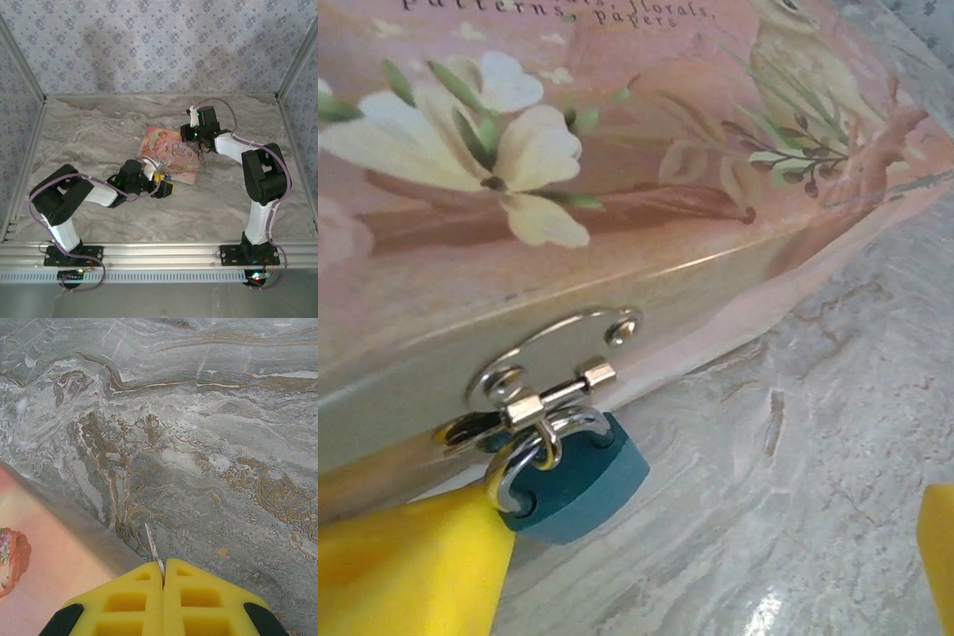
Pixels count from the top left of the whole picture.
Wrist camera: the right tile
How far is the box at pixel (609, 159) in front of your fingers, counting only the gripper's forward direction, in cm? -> Around 0.5cm
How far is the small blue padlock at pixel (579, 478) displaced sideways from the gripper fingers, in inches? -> Left by 0.9in
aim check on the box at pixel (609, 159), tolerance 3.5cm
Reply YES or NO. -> NO
